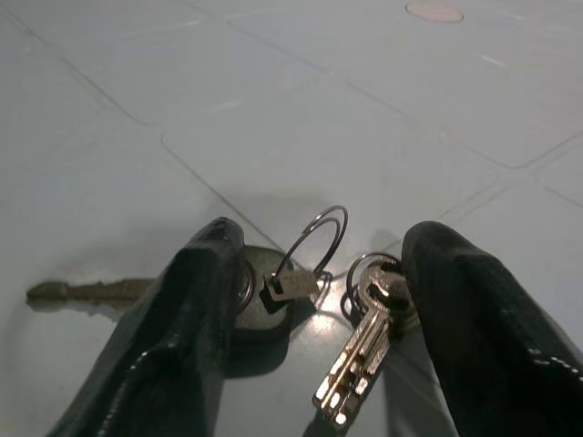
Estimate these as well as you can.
Give me the depth of the spot at pixel [482, 97]. Spell it out.
Answer:
eight inches
How distant is the spot at pixel [412, 326] from the spot at pixel [201, 179]? Spell it out.
Answer:
four inches
camera to the keys located at [293, 284] longer than camera to the spot at pixel [367, 35]?
Answer:
no
From the camera, how far is the spot at pixel [412, 326]? Spell it out.
Answer:
four inches
i need the depth for the spot at pixel [85, 324]
Spell it out.
Answer:
four inches
How much distance separates the camera from the spot at pixel [308, 321]? Spell it out.
Answer:
four inches
The keys located at [293, 284] and the spot at pixel [482, 97]: distance? Spell it out.
Answer:
seven inches
Could you estimate how far the spot at pixel [201, 179] is from the camera? Spell it out.
Answer:
six inches
